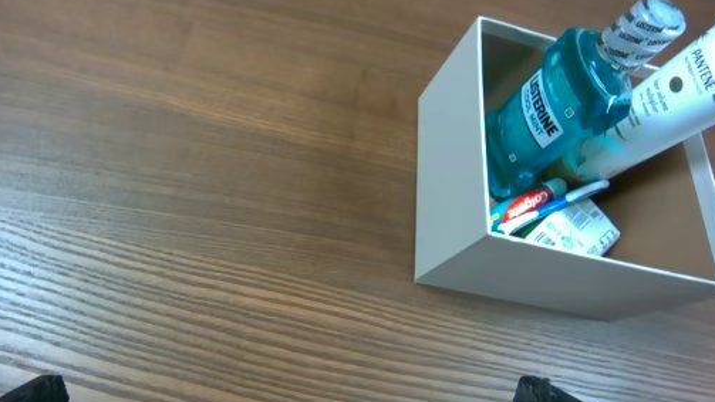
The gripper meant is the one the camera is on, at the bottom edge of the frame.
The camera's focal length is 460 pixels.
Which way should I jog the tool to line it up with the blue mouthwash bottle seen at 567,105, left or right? right
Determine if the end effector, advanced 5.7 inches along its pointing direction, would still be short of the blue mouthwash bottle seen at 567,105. yep
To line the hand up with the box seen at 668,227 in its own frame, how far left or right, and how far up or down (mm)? 292 millimeters to the right, then 78 millimeters down
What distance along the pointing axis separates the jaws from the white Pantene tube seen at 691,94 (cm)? 25.0 centimeters
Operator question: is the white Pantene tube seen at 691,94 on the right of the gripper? yep
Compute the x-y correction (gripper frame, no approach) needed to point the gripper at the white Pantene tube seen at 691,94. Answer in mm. 271 millimeters to the right, then 22 millimeters up
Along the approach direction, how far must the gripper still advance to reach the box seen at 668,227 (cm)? 25.0 centimeters
